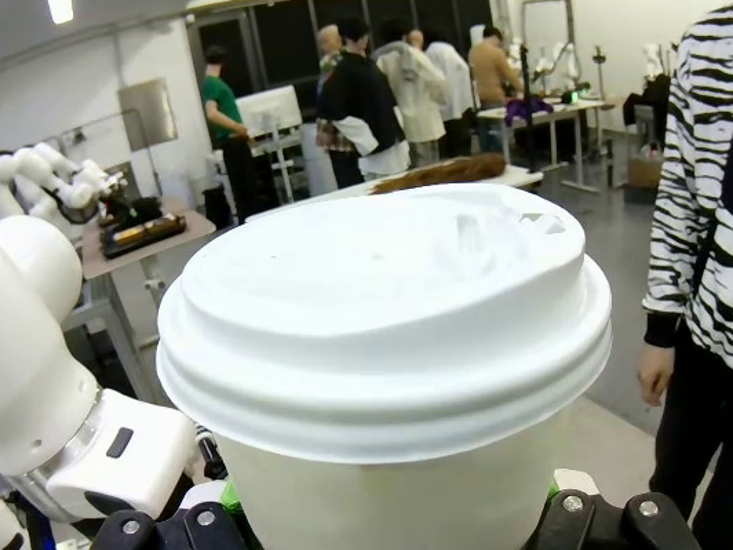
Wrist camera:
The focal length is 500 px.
Operator: In this picture, how far from the camera is the spot at (363,37)? Measure in m.
Robot: 2.9
Operator: What's the depth to the spot at (178,421)? Measure in m.
Robot: 0.3
Operator: the depth at the spot at (630,116)? Measure in m.
Robot: 3.9
Operator: Am I right that the spot at (230,182) is closer to the camera than the spot at (577,26), or not?
Robot: Yes
